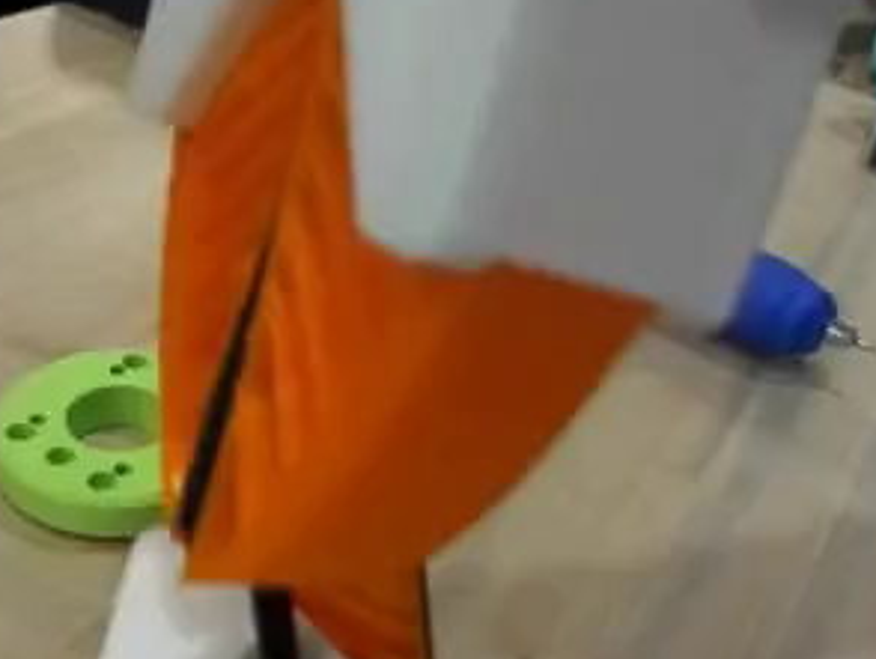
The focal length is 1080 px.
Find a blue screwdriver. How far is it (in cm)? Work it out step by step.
Pixel: (785, 323)
Endpoints: (787, 357), (821, 284)
Span in the image = √((821 − 787)² + (357 − 284)²) = 81 px
Real span ≈ 3.8 cm
Depth = focal length × real span / span in the image = 1080 × 3.8 / 81 = 50.7 cm
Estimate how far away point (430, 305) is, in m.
0.106
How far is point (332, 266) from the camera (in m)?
0.122
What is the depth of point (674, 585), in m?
0.404
